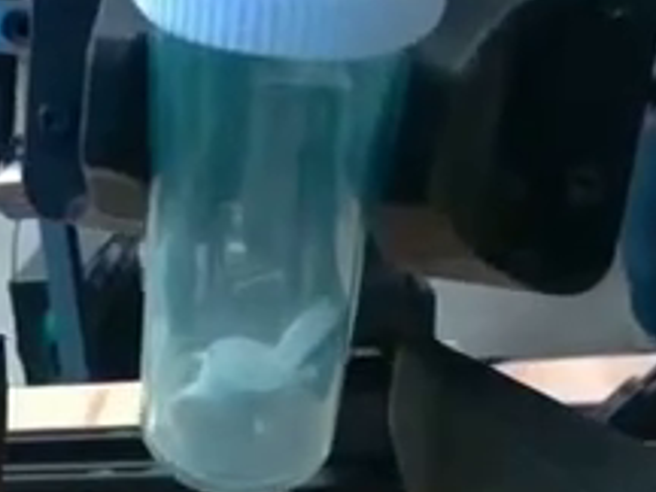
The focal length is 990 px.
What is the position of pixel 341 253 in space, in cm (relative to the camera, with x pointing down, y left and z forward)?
(0.1, -0.1, 9.5)

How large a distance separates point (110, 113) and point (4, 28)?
7.7cm

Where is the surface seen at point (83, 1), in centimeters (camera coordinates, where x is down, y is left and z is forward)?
(-3.6, 3.6, 13.9)

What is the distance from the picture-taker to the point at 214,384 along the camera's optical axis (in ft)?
0.329

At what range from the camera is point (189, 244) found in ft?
0.301

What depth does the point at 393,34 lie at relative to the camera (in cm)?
7.8

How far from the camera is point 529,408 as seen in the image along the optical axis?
0.092 m

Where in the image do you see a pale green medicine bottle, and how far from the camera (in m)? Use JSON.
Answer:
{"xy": [271, 180], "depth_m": 0.087}

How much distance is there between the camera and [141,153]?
88 millimetres

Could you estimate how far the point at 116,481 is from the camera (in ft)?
2.168

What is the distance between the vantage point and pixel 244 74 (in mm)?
79

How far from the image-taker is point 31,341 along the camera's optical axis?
2.126 metres
